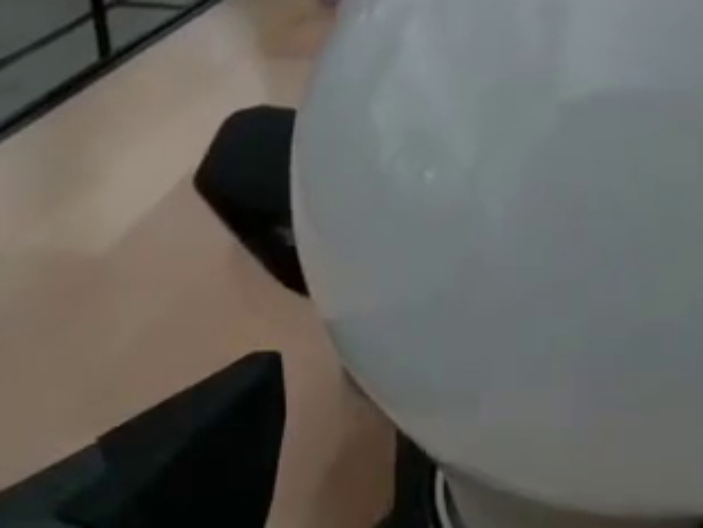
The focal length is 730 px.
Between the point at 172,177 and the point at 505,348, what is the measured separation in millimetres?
292

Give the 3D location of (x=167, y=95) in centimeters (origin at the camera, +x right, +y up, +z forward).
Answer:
(-9.8, 9.0, 40.3)

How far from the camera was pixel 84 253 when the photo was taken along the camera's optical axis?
295 millimetres

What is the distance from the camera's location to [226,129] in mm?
164

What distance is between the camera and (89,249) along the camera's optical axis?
0.970ft

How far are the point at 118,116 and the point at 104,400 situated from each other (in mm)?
202

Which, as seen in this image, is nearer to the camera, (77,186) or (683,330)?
(683,330)

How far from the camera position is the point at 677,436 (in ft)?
0.192

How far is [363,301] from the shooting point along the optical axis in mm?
68

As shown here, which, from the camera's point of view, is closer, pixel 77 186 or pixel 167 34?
pixel 77 186

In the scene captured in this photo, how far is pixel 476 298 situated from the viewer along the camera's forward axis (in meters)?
0.060

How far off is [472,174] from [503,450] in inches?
0.96

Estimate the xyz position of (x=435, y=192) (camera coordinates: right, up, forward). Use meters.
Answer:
(0.007, 0.006, 0.062)

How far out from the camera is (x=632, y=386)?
5.8 cm

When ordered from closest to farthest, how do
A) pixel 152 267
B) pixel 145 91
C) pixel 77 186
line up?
1. pixel 152 267
2. pixel 77 186
3. pixel 145 91

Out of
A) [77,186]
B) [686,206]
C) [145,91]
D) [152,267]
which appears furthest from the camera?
[145,91]

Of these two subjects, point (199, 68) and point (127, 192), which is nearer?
point (127, 192)

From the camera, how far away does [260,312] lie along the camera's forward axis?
0.831 ft

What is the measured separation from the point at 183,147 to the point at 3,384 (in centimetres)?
14.9

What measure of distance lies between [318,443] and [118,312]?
3.83 inches

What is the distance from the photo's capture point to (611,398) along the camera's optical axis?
2.30 inches

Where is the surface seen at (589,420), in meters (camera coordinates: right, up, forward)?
(0.020, -0.013, 0.060)

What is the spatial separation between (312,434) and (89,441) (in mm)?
65
